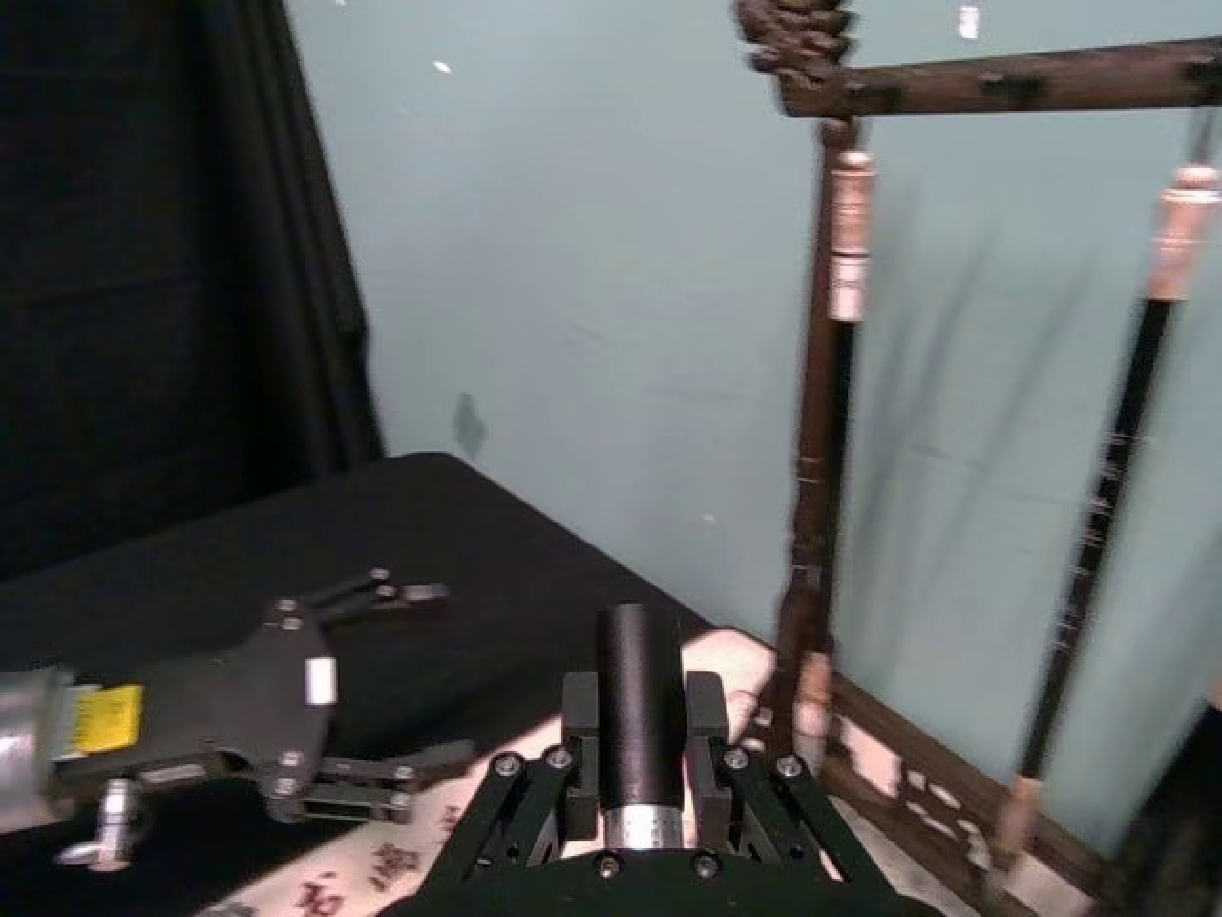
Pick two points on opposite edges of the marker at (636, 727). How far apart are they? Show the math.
Physical size ~ 1.7 cm
Opposite edges: (600, 728), (684, 726)
Apparent size = sqrt((684 - 600)**2 + (728 - 726)**2) = 84 px
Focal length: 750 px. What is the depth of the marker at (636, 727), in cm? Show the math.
Depth = focal length * physical size / apparent size = 750 * 1.7 / 84 = 15.2 cm
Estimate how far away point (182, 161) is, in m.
0.775
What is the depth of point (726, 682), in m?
0.465
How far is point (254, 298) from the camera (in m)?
0.853
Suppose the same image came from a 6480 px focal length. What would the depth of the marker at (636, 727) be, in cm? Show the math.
Depth = focal length * physical size / apparent size = 6480 * 1.7 / 84 = 131.1 cm
